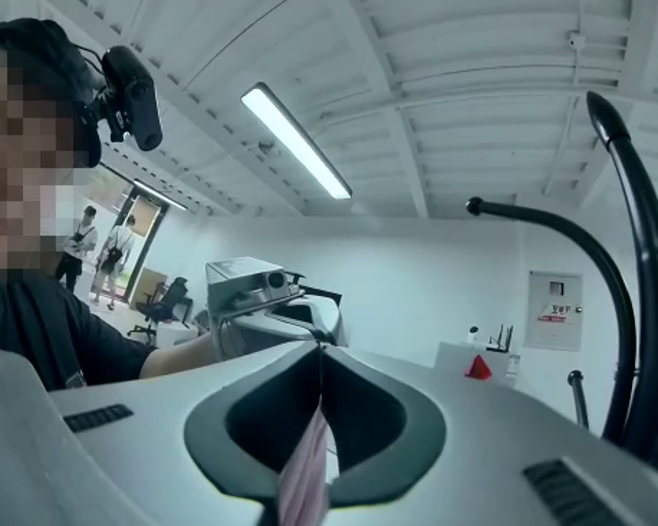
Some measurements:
Quick one: depth of the surface at (494, 298) (m)?
Answer: 1.57m.
From where this photo was taken, how far away is the surface at (240, 232) (m)?
Answer: 3.72m.
What depth does the camera see the surface at (428, 71) at (m)?
Answer: 0.89m.
